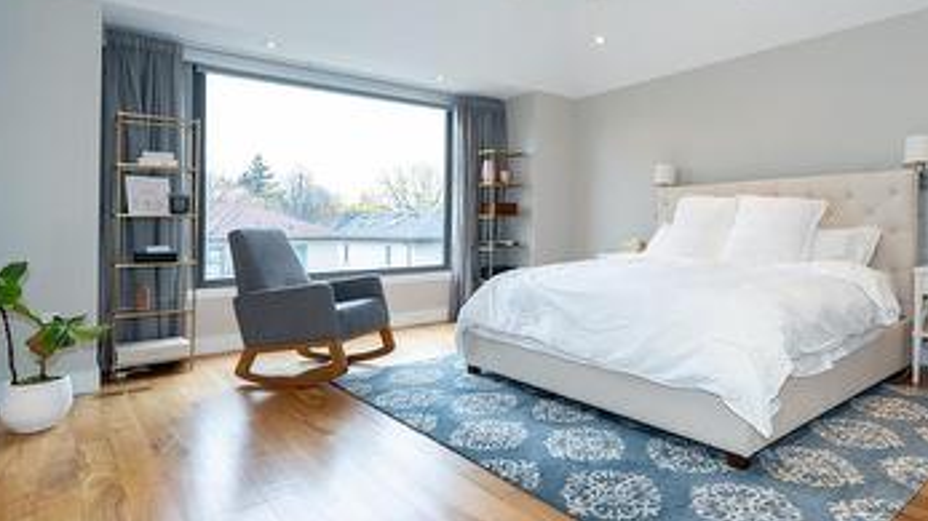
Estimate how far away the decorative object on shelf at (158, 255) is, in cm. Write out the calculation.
Endpoints: (132, 254), (179, 253)
Real size: about 30.9 cm
Apparent size = sqrt((179 - 132)^2 + (254 - 253)^2) = 47 px
Focal length: about 550 px
Depth = focal length * real size / apparent size = 550 * 30.9 / 47 = 361.6 cm
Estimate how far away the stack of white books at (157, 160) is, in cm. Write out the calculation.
Endpoints: (136, 159), (178, 162)
Real size: about 28.4 cm
Apparent size = sqrt((178 - 136)^2 + (162 - 159)^2) = 42 px
Depth = focal length * real size / apparent size = 550 * 28.4 / 42 = 371.9 cm
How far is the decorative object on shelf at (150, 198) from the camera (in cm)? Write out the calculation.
Endpoints: (124, 191), (171, 191)
Real size: about 31.0 cm
Apparent size = 171 - 124 = 47 px
Depth = focal length * real size / apparent size = 550 * 31.0 / 47 = 362.8 cm
